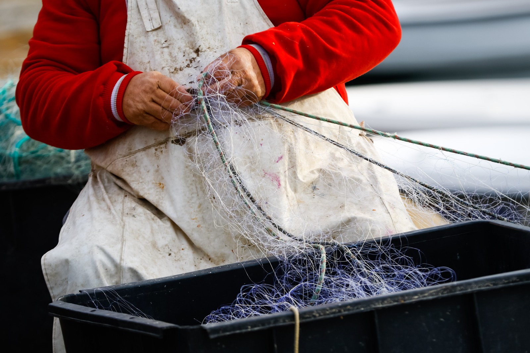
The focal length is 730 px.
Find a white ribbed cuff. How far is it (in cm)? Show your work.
Location: (114, 98)
Opposite edges: (114, 118), (120, 77)
Size in pixels = √((120 - 114)² + (118 - 77)²) = 41 px
True size ≈ 6.5 cm
Depth = focal length · true size / size in pixels = 730 · 6.5 / 41 = 115.7 cm
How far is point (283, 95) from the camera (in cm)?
115.3
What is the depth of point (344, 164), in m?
1.201
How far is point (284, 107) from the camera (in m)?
1.173
